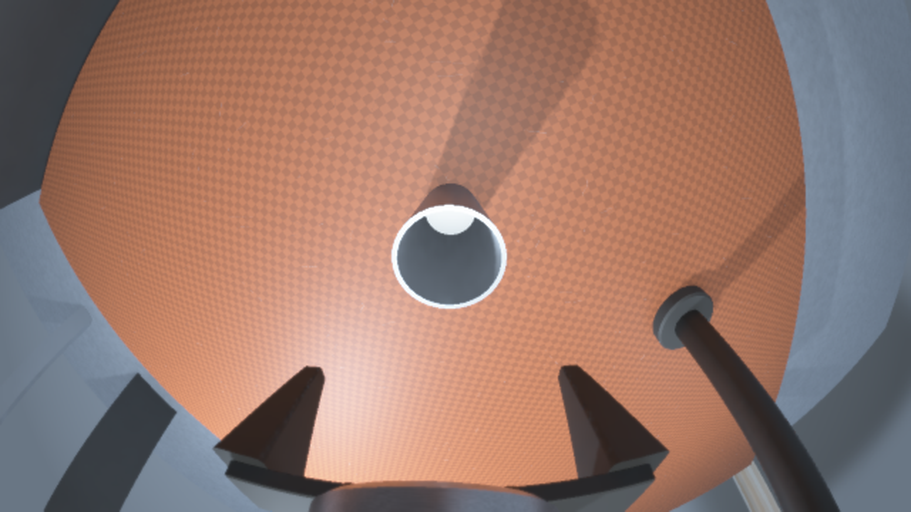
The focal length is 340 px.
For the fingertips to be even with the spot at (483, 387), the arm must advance twenty centimetres.
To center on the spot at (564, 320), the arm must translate right.
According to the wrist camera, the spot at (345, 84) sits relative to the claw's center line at eleven centimetres up.
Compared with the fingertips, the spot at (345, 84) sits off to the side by nine centimetres to the left.
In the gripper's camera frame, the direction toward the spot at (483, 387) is down.
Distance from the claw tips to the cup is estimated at eighteen centimetres.
